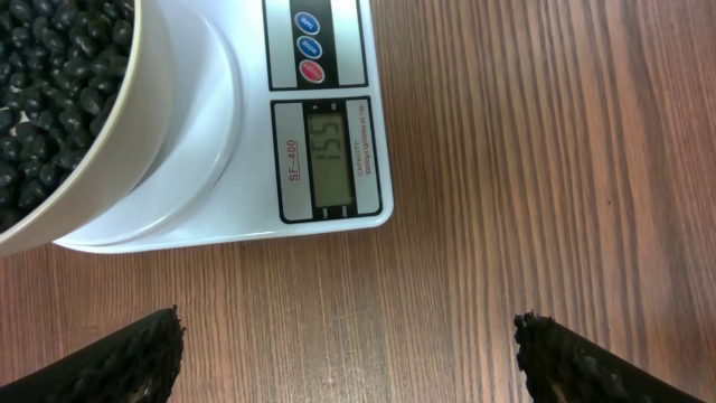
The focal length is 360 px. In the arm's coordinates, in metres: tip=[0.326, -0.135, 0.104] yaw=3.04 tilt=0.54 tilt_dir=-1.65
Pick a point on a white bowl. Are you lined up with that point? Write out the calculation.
White bowl: at (105, 177)
Spot straight below the gripper: (360, 276)
Offset right in the picture: about -0.089 m
Offset up in the picture: about 0.043 m
Picture right, in the arm's axes = (cos(yaw), sin(yaw)) = (cos(3.04), sin(3.04)) = (-0.995, 0.101)
Picture up, in the arm's axes = (-sin(yaw), cos(yaw)) = (-0.101, -0.995)
Move = offset right * picture right + offset up * picture up = -0.089 * (-0.995, 0.101) + 0.043 * (-0.101, -0.995) = (0.084, -0.052) m
New position = tip + move = (0.326, -0.135) + (0.084, -0.052) = (0.410, -0.187) m
Length of the move = sqrt(0.084^2 + (-0.052)^2) = 0.099 m
Lined up (within 0.02 m)? 0.099 >= 0.02, so no
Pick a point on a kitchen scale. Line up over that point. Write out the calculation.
Kitchen scale: at (270, 169)
Spot straight below the gripper: (360, 276)
Offset right in the picture: about -0.048 m
Offset up in the picture: about 0.058 m
Picture right, in the arm's axes = (cos(yaw), sin(yaw)) = (cos(3.04), sin(3.04)) = (-0.995, 0.101)
Picture up, in the arm's axes = (-sin(yaw), cos(yaw)) = (-0.101, -0.995)
Move = offset right * picture right + offset up * picture up = -0.048 * (-0.995, 0.101) + 0.058 * (-0.101, -0.995) = (0.042, -0.063) m
New position = tip + move = (0.326, -0.135) + (0.042, -0.063) = (0.368, -0.198) m
Length of the move = sqrt(0.042^2 + (-0.063)^2) = 0.076 m
Lined up before moving (within 0.02 m)? 0.076 >= 0.02, so no
